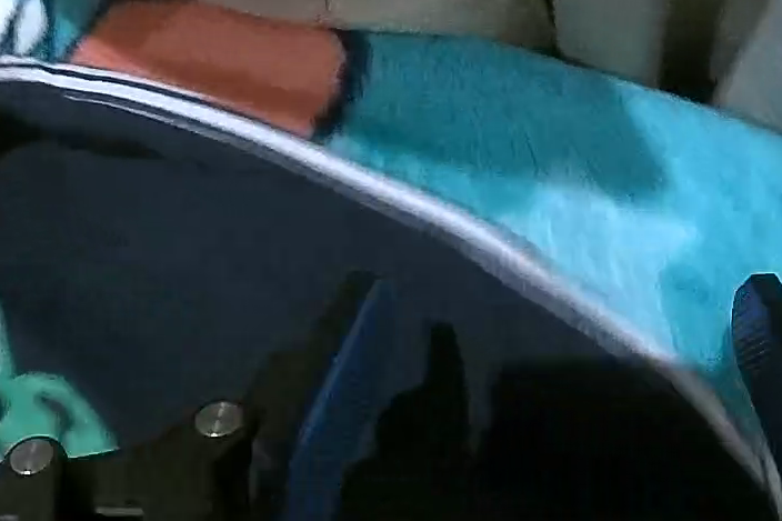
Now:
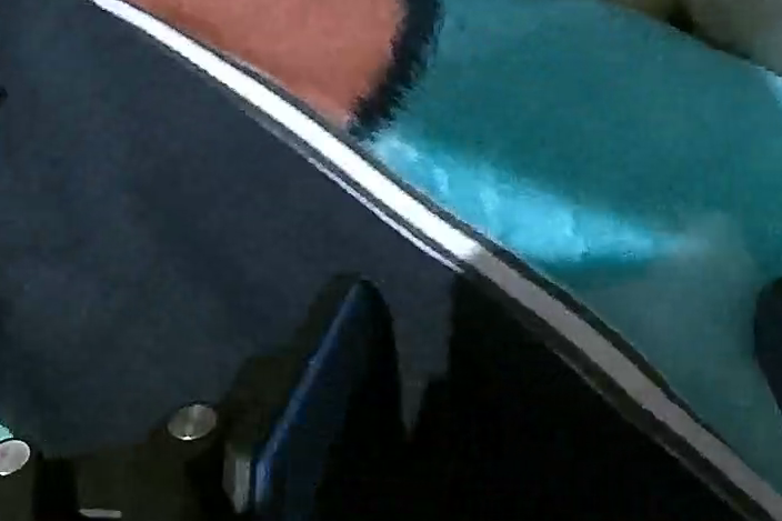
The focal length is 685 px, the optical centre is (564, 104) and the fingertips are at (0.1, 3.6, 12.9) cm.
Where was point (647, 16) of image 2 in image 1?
[526, 48]
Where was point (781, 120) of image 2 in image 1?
[663, 123]
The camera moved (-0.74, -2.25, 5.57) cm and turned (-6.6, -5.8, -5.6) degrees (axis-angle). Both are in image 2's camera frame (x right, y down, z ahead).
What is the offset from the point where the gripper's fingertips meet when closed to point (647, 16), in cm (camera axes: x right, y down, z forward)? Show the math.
Match in image 1: (526, 48)
Lens distortion: small
Corrected for the turn = (526, 48) rotated by (6.6, 5.8, 5.6) degrees = (605, -33)
Parallax in y = -33 - 16 = -49 px
Pixels from centre = -33 - 104 = -137 px
Depth = (focal length * move down - pixels from centre * move ahead) / parallax = (685 * (-2.25) - (-137) * 5.57) / (-49) = (-1541.25 - (-763.09)) / (-49) = -778.16 / (-49) = 15.9 cm
Right of the camera = (x - centre x) * depth / focal length = (647 - 564) * 15.9 / 685 = 1.9 cm
Down from the camera = (y - centre y) * depth / focal length = (16 - 104) * 15.9 / 685 = -2.0 cm
Offset = (right, down, depth) - fingertips = (1.9, -2.0, 15.9) - (0.1, 3.6, 12.9) = (1.8, -5.6, 3.0) cm
Between the fingers? no
